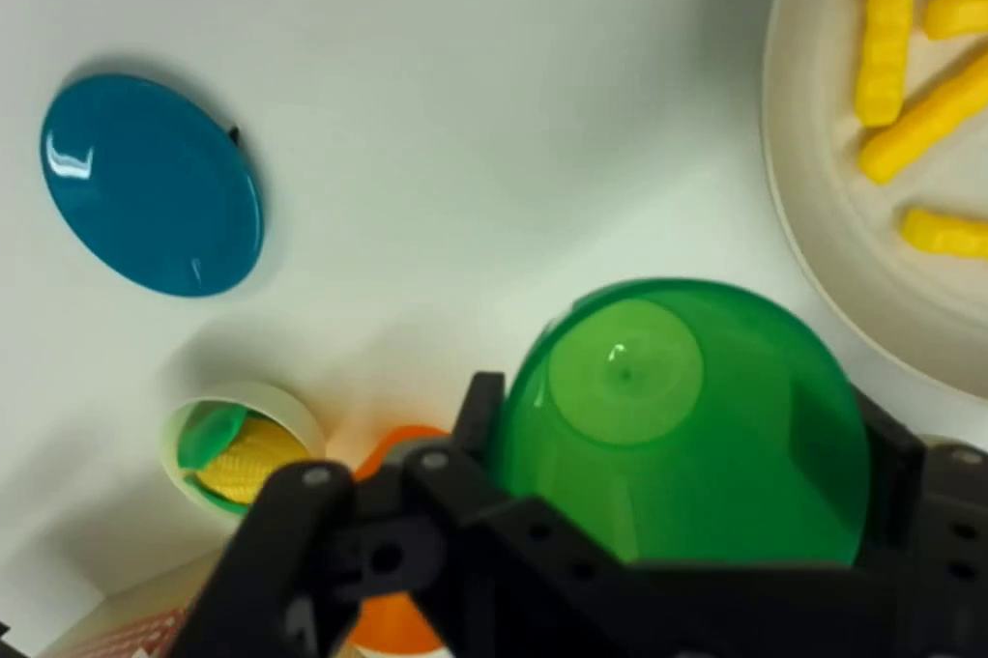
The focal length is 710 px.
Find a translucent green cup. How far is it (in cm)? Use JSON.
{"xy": [694, 426], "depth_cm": 16.4}
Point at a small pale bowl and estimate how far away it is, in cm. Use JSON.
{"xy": [283, 401], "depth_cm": 33.0}
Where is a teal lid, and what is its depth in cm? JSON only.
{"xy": [154, 185], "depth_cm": 29.9}
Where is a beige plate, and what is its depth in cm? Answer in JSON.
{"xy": [820, 205], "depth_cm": 24.9}
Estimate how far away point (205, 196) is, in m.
0.296
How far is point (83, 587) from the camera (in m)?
0.479
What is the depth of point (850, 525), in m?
0.134
